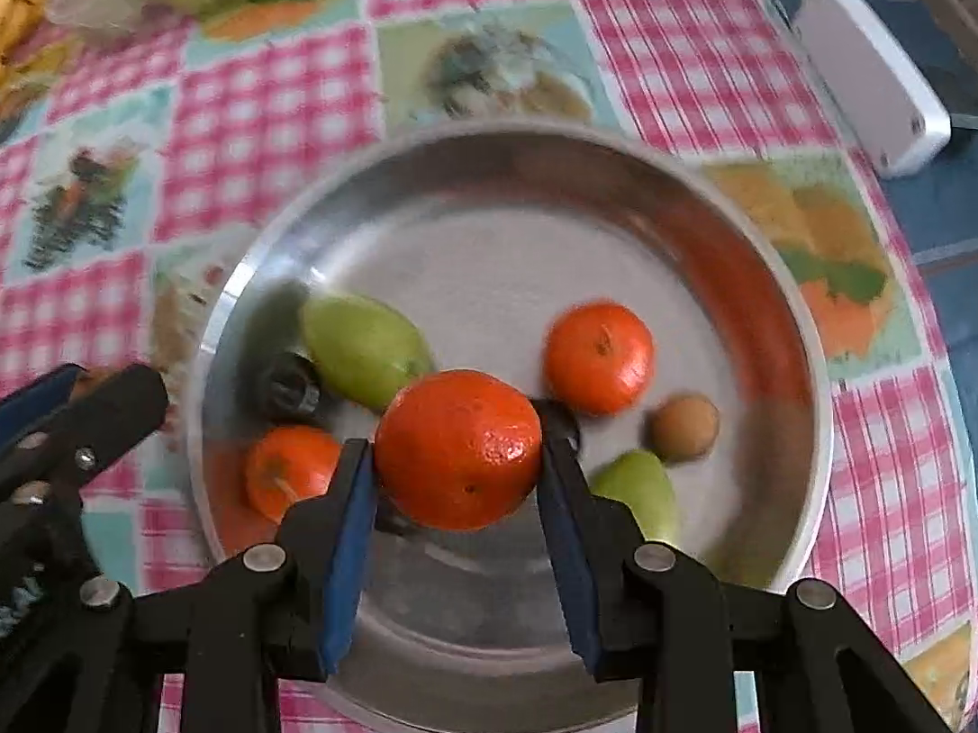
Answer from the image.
Looking at the small brown round fruit at <686, 424> and the tangerine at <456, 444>, the one that is larger in real life is the tangerine.
Sliding the tangerine over to the metal bowl at <481, 229> would move it in the image in this vertical direction: up.
In this photo, the way the metal bowl at <481, 229> must go, left or right, to reach the small brown round fruit at <686, 424> is right.
